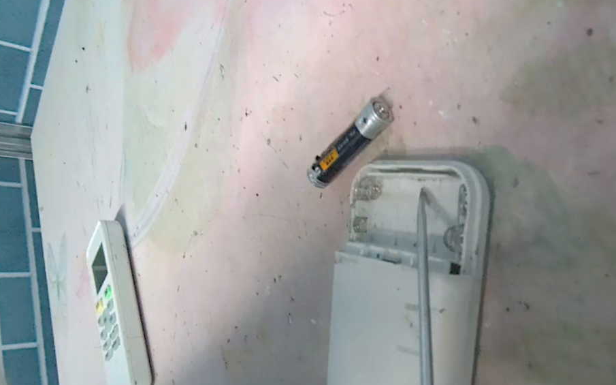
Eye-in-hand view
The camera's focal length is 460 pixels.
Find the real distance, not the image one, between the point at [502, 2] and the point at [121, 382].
Roughly 35.1 cm.
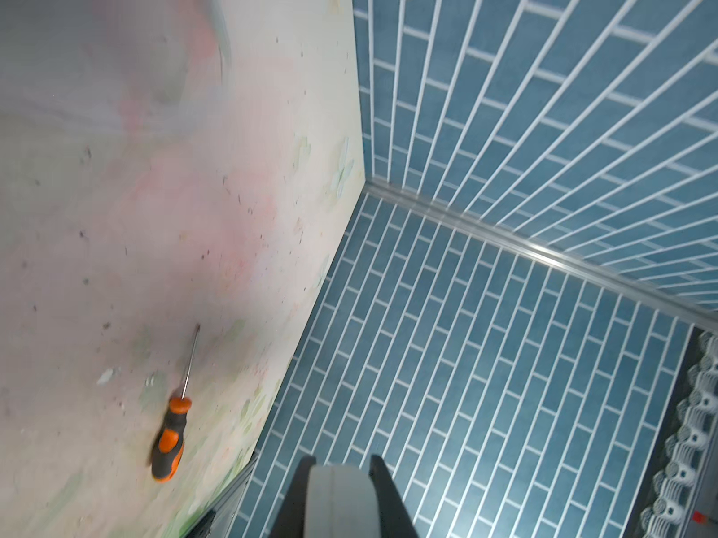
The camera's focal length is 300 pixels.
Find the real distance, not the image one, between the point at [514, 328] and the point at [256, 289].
Roughly 63.8 cm.
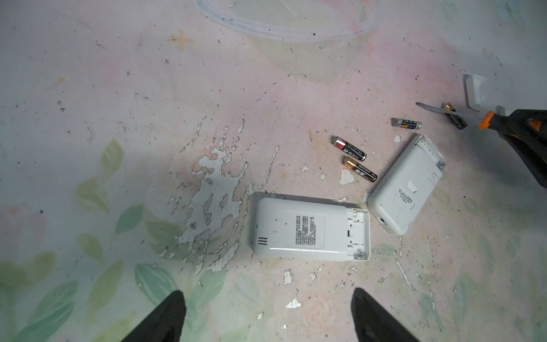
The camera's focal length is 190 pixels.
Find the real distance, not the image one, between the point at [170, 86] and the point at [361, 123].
Roughly 23.0 cm.
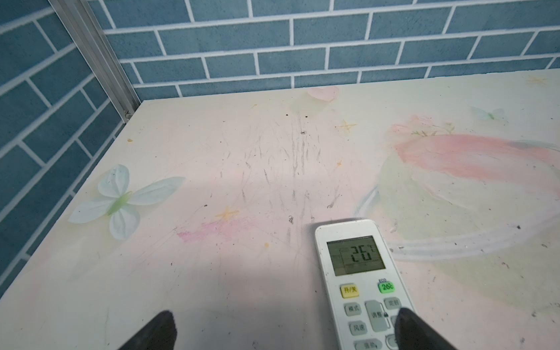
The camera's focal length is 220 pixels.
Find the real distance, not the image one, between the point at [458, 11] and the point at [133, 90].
Roughly 56.7 cm.
